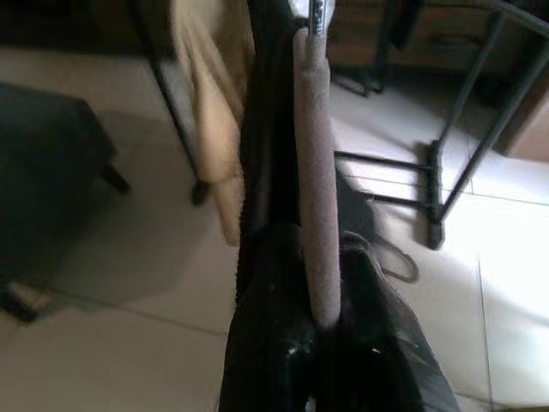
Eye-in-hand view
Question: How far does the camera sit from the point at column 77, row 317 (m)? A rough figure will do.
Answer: The scene depth at the point at column 77, row 317 is 0.85 meters.

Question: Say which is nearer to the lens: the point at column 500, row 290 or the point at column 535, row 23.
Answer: Looking at the point at column 500, row 290 and the point at column 535, row 23, what sits nearer the lens is the point at column 535, row 23.

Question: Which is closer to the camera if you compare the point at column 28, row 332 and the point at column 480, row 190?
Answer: Of the point at column 28, row 332 and the point at column 480, row 190, the shallower in depth is the point at column 28, row 332.

